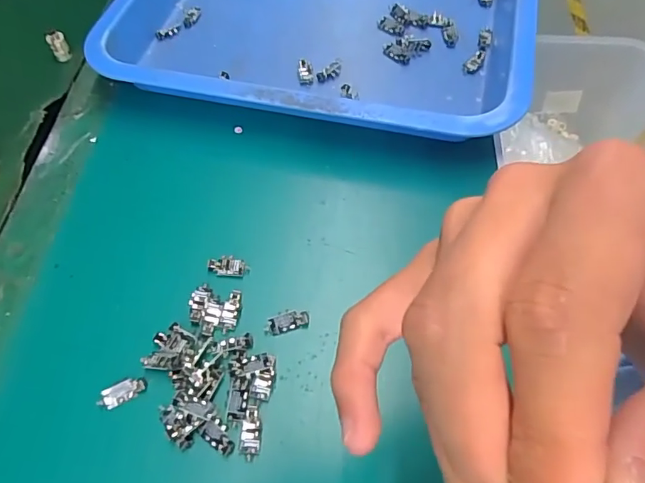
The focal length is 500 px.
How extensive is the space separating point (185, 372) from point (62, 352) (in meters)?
0.082

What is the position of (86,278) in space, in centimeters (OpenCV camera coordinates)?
(-15.5, 2.4, 32.4)

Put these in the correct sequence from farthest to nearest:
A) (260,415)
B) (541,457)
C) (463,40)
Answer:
(463,40) > (260,415) > (541,457)

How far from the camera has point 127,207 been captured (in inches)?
13.77

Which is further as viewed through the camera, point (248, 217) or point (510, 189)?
point (248, 217)

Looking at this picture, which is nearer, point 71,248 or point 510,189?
point 510,189

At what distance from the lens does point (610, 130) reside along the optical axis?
1.073 meters

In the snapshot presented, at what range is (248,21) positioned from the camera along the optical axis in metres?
0.440

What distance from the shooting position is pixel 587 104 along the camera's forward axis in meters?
1.046

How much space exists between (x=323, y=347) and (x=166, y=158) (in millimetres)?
190

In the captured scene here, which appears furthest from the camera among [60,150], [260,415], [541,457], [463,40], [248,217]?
[463,40]

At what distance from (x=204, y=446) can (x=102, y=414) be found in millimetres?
63

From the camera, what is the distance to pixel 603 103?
1.036 meters

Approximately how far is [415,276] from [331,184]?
8.04 inches

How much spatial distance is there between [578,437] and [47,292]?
319 mm

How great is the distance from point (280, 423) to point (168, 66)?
311mm

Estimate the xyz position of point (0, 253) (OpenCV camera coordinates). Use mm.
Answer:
(-218, 8, 331)

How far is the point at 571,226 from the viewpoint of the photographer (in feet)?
0.346

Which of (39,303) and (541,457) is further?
(39,303)

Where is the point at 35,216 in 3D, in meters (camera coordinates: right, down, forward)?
(-0.205, -0.018, 0.349)

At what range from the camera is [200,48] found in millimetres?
428

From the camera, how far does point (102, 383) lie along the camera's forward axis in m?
0.286

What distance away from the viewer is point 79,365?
29.5 cm
